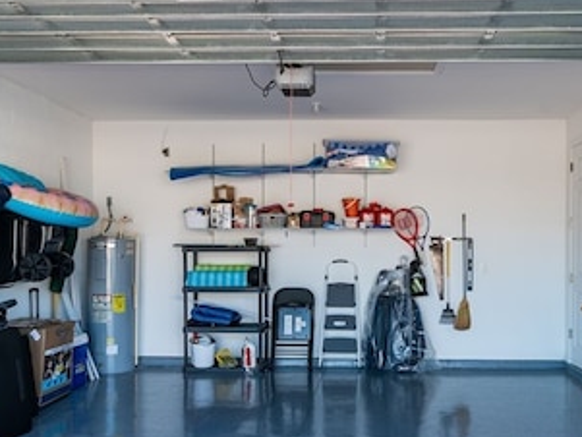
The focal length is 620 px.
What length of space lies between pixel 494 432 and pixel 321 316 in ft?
9.47

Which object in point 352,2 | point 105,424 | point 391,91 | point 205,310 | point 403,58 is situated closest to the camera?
point 352,2

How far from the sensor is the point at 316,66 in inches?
190

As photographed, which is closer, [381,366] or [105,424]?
[105,424]

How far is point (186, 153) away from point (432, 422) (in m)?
4.14

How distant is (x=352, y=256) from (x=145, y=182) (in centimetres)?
251

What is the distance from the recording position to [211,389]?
19.7ft

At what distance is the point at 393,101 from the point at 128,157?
3141mm

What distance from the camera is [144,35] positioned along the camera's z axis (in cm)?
397

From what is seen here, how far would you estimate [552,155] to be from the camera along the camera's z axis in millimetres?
6711

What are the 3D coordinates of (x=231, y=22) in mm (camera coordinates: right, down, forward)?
(-326, -1112, 3668)

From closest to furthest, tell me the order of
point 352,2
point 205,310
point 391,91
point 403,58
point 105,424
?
point 352,2 < point 403,58 < point 105,424 < point 391,91 < point 205,310

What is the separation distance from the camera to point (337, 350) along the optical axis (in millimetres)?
6830

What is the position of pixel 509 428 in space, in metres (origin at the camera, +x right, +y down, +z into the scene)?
(1.67, 1.60, 4.49)

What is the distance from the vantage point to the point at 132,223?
24.1 ft

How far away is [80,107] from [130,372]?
284 centimetres

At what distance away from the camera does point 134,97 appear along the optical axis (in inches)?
246

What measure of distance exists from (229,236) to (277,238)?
553 millimetres

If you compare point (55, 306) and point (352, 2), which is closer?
point (352, 2)

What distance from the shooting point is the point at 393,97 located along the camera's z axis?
595cm

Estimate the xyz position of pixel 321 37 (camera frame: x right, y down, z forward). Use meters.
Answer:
(0.20, -1.09, 3.83)

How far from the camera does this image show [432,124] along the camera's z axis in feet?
22.7

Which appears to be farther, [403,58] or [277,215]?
[277,215]
